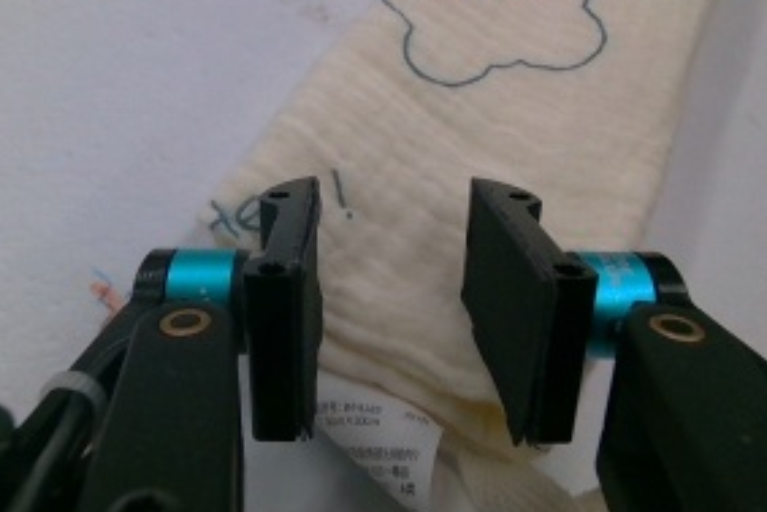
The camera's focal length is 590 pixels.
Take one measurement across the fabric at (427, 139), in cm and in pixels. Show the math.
True size ≈ 8.0 cm
Opposite edges: (293, 100), (652, 205)
Size in the image = sqrt((652 - 293)^2 + (205 - 100)^2) = 374 px
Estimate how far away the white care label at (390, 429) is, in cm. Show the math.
True size ≈ 1.2 cm
Opposite edges: (358, 464), (412, 406)
Size in the image = sqrt((412 - 358)^2 + (464 - 406)^2) = 79 px
Depth = focal length * true size / size in the image = 590 * 1.2 / 79 = 9.0 cm
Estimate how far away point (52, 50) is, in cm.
14.6
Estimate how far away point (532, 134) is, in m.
0.134
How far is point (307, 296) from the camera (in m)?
0.076
